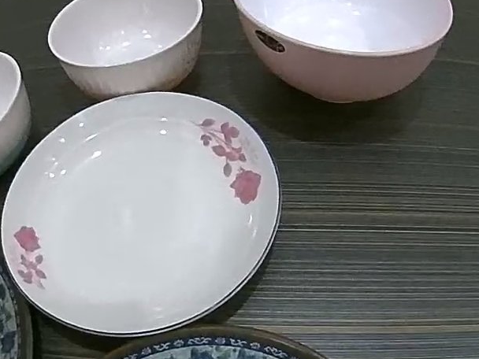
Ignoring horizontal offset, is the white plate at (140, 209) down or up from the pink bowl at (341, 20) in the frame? down
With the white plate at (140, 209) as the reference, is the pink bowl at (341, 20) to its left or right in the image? right
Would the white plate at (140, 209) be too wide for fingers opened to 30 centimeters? No.
